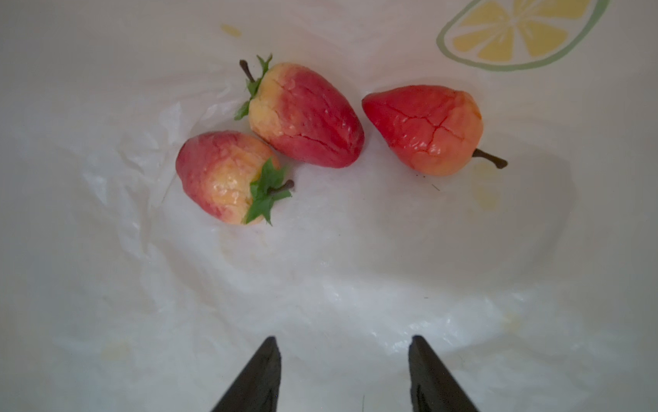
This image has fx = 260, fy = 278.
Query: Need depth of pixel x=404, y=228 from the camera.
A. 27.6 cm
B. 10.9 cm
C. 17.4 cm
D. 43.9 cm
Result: C
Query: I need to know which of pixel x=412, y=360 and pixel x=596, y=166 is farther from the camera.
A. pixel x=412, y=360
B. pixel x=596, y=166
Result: B
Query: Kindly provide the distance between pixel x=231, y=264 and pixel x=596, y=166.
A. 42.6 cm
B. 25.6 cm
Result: B
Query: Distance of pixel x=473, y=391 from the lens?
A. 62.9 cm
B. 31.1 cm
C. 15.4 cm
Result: C
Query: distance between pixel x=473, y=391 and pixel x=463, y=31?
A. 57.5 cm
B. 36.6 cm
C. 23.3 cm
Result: C
